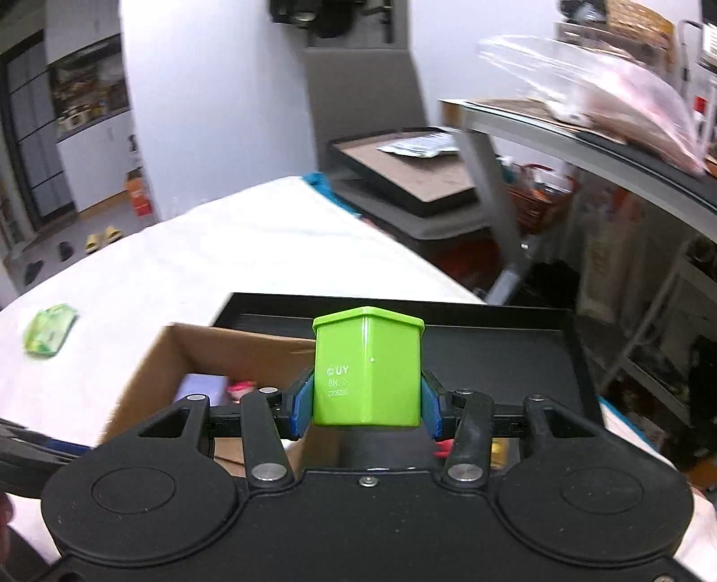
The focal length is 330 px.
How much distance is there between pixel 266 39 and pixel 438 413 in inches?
68.76

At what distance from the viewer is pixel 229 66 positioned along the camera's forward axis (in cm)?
119.2

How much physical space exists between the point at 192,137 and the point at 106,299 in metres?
1.189

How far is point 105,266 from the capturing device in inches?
20.66

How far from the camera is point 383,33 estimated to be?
928mm

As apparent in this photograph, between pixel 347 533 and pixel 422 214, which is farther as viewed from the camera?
pixel 422 214

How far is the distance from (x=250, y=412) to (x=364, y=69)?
98.9 centimetres

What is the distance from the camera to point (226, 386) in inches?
10.52

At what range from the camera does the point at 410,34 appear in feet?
2.775

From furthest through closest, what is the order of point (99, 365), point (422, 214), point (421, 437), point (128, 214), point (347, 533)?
point (128, 214)
point (422, 214)
point (99, 365)
point (421, 437)
point (347, 533)

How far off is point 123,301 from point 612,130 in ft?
2.367

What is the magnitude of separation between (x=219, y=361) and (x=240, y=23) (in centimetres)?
161.4

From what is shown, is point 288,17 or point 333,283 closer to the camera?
point 333,283

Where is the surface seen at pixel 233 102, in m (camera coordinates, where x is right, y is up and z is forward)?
(-0.642, 0.916, 1.308)

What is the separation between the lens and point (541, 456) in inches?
2.23

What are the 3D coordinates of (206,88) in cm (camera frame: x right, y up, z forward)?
(-74.7, 95.3, 119.7)

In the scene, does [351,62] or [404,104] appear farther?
[404,104]

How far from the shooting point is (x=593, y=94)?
246 millimetres

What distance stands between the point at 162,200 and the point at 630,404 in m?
1.950

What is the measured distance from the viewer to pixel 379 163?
0.749 metres

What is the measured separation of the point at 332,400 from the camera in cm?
11.7

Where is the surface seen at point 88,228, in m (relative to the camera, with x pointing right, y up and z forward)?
(-2.059, 0.492, 1.778)

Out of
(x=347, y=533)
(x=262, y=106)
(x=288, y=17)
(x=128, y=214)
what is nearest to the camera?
(x=347, y=533)
